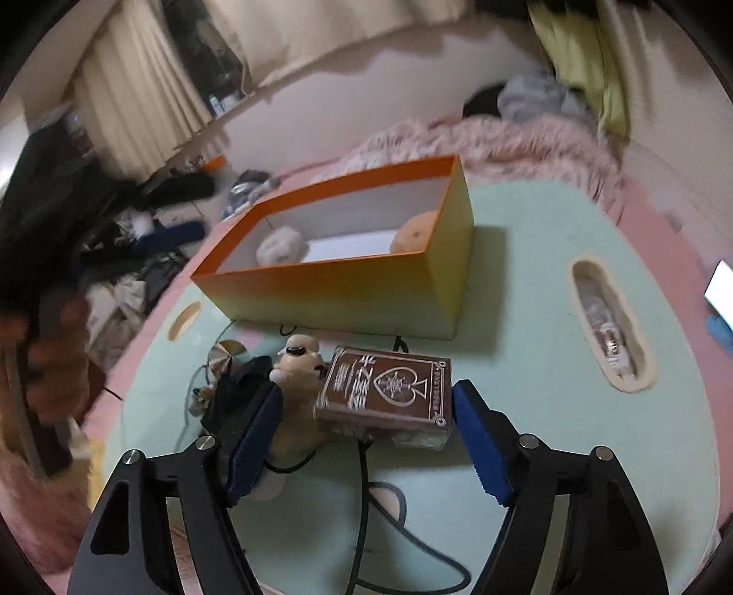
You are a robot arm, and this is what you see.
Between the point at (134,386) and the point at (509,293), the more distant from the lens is the point at (134,386).
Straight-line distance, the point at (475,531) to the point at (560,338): 11cm.
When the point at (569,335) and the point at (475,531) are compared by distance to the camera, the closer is the point at (475,531).
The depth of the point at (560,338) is 13cm.
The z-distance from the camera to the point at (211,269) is 27cm.
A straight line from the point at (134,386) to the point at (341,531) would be 37cm long.
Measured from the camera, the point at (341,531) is 11cm away.
